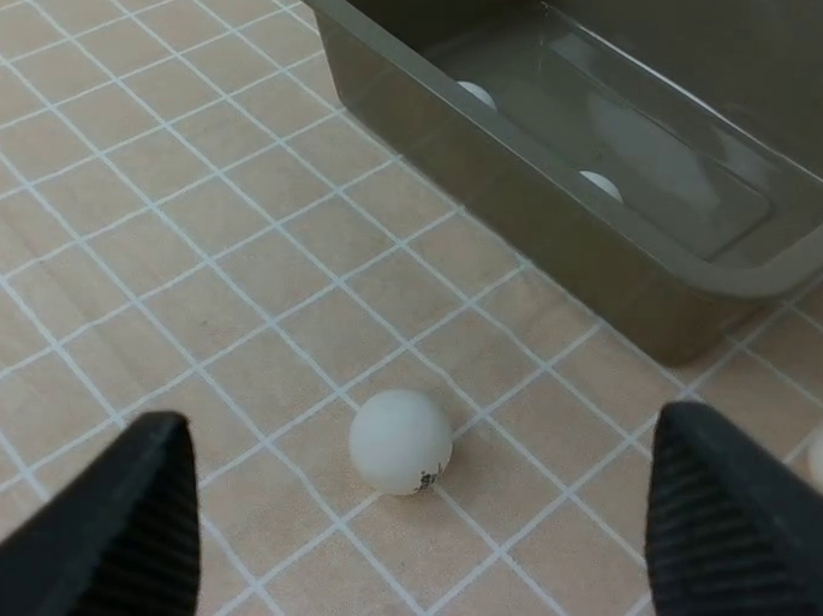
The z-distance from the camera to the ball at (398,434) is 40.8 centimeters.
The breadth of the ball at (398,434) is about 3.9 centimeters.
